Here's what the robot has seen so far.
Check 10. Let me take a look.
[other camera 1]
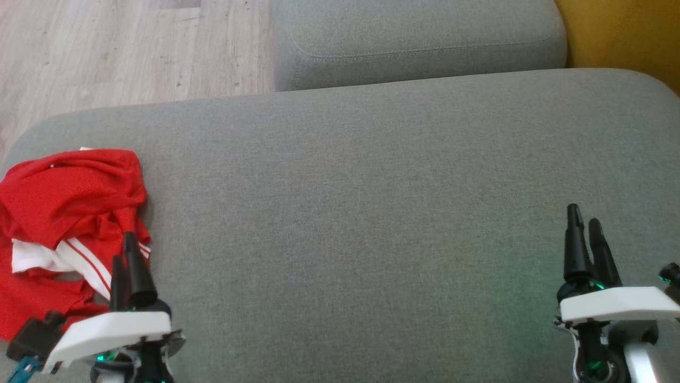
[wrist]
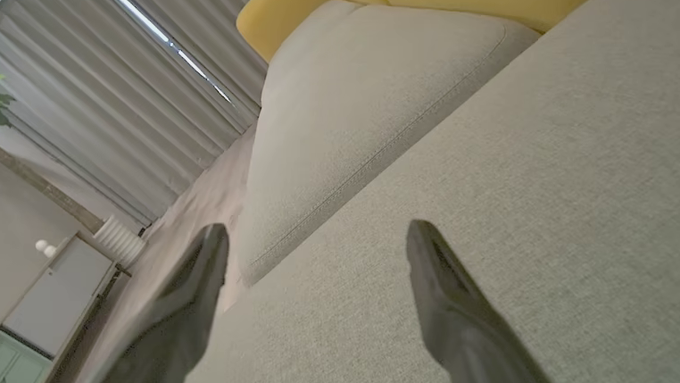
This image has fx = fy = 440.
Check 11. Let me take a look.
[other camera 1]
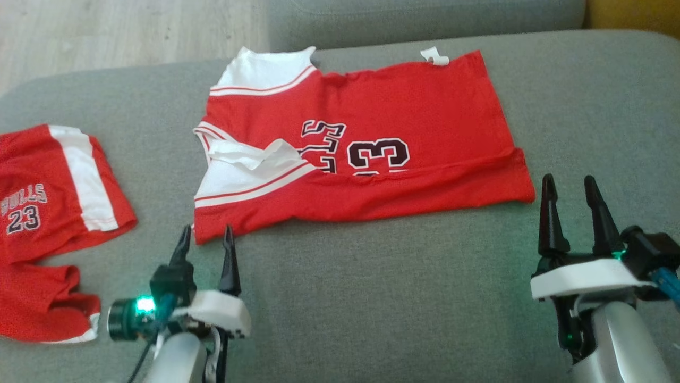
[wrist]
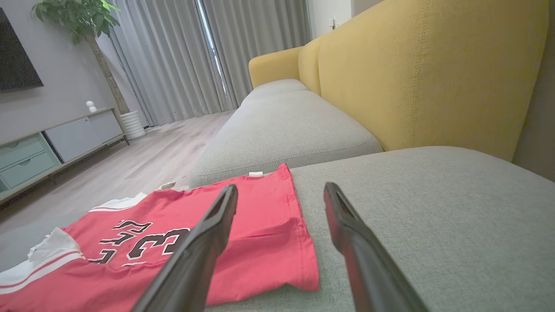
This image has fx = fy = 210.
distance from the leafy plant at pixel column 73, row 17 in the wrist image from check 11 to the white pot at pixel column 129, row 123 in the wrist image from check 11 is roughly 126.6 centimetres
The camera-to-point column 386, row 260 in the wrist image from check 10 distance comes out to 32.1 centimetres.
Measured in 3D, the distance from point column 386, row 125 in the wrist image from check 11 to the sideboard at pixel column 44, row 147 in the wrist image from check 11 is 255.0 centimetres.
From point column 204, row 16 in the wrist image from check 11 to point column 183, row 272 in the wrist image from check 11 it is 384.2 centimetres.
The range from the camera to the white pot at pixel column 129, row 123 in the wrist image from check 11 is 286.5 centimetres.
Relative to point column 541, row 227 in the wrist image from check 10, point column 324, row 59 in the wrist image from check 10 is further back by 94.5 centimetres.
